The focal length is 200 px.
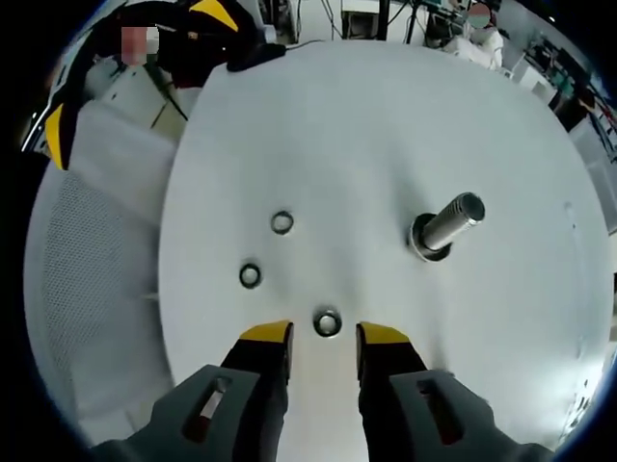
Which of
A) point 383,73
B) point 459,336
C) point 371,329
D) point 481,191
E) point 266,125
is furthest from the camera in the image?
point 383,73

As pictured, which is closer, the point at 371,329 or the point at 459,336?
the point at 371,329

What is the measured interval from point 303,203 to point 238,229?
55 millimetres

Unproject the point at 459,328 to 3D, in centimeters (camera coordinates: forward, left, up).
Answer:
(11.5, -10.9, -7.0)

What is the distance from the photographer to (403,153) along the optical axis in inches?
6.51

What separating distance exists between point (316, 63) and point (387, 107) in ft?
0.501

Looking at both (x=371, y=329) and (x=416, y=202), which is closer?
(x=371, y=329)

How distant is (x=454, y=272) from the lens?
0.424ft

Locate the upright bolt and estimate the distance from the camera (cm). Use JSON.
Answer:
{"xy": [443, 226], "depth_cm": 9.7}

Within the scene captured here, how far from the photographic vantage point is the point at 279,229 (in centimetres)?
15.2

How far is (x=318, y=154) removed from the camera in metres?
0.171

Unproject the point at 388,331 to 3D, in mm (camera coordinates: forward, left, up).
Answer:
(86, -35, -46)

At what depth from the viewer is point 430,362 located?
0.110 meters

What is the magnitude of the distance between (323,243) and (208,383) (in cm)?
11.4

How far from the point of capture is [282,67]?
0.773 feet

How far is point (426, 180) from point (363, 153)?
6.0cm

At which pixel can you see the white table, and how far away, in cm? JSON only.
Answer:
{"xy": [366, 126], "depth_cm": 17.8}

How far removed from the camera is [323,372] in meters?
0.117

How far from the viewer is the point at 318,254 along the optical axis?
0.143 metres
